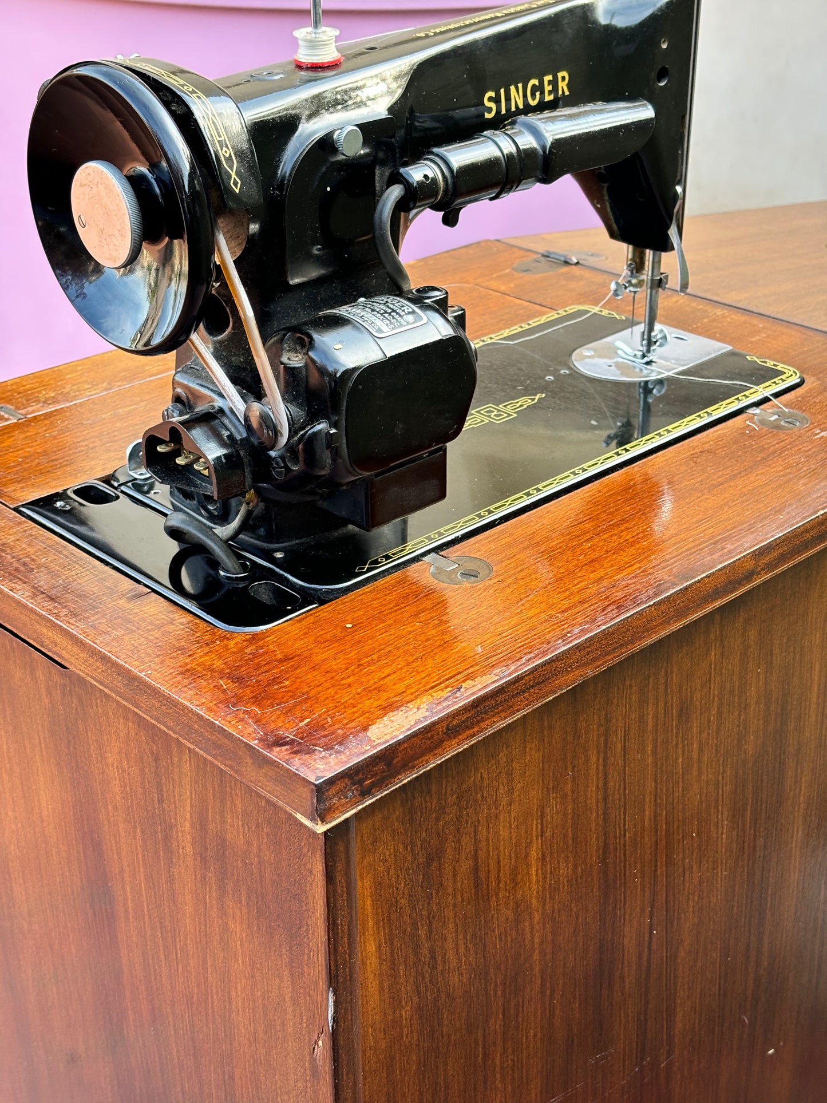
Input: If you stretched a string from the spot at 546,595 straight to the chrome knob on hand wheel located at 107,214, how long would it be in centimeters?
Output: 26.5 cm
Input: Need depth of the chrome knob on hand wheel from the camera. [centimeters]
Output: 96.5 cm
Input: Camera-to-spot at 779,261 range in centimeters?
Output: 142.9 cm
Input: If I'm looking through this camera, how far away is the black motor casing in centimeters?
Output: 99.8 cm
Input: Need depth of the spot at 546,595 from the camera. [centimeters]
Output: 100.6 cm
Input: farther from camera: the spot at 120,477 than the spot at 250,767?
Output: yes
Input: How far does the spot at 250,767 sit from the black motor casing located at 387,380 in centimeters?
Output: 19.8 cm
